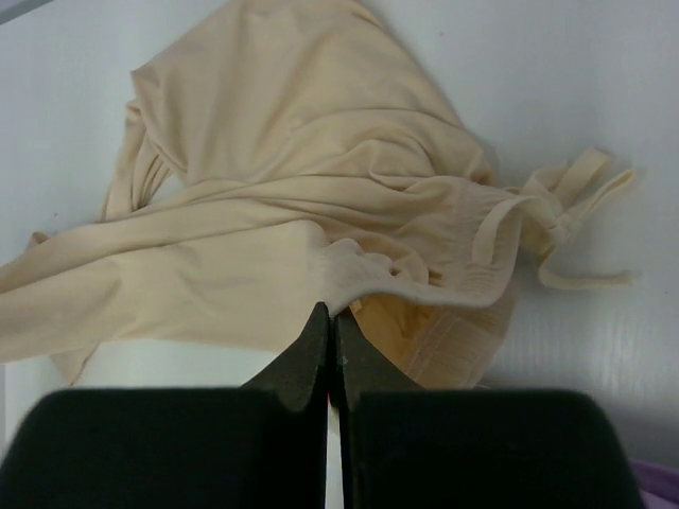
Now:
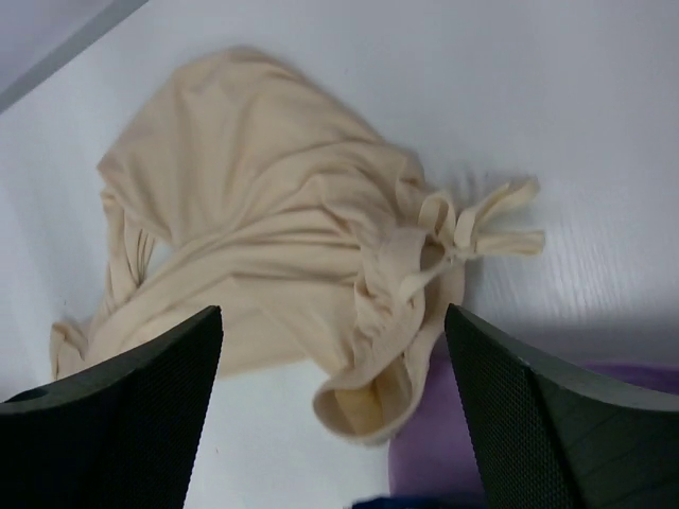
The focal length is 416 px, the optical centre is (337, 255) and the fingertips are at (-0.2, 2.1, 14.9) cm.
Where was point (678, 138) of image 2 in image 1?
out of view
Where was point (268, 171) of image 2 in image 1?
[317, 124]
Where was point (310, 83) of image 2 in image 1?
[394, 35]
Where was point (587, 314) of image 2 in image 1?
[655, 403]
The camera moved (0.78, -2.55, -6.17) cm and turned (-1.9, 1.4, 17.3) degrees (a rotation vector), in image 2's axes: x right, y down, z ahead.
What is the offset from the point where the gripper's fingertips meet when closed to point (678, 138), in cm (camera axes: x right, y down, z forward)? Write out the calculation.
In image 1: out of view, so can't triangulate
Depth by eye ~ 26.2 cm
Right of the camera ~ 21.8 cm
Down from the camera ~ -7.5 cm
From the fingertips = (right, down, depth) - fingertips = (21.8, -7.5, 26.2) - (-0.2, 2.1, 14.9) = (22.0, -9.6, 11.3) cm
Is that point where the fingertips would close? no
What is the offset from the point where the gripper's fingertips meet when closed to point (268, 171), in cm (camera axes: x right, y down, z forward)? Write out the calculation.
In image 1: (317, 124)
Lens distortion: small
Without the rotation = (317, 124) rotated by (1.9, -1.4, -17.3) degrees = (266, 122)
Disparity in y = 122 - 171 = -49 px
Pixels from centre = 122 - 255 = -133 px
Depth = (focal length * move down - pixels from centre * move ahead) / disparity = (416 * (-2.55) - (-133) * (-6.17)) / (-49) = (-1060.8 - 820.61) / (-49) = -1881.41 / (-49) = 38.4 cm
Right of the camera = (x - centre x) * depth / focal length = (268 - 337) * 38.4 / 416 = -6.4 cm
Down from the camera = (y - centre y) * depth / focal length = (171 - 255) * 38.4 / 416 = -7.8 cm
From the fingertips = (right, down, depth) - fingertips = (-6.4, -7.8, 38.4) - (-0.2, 2.1, 14.9) = (-6.2, -9.9, 23.5) cm
Is that point where the fingertips would close? no
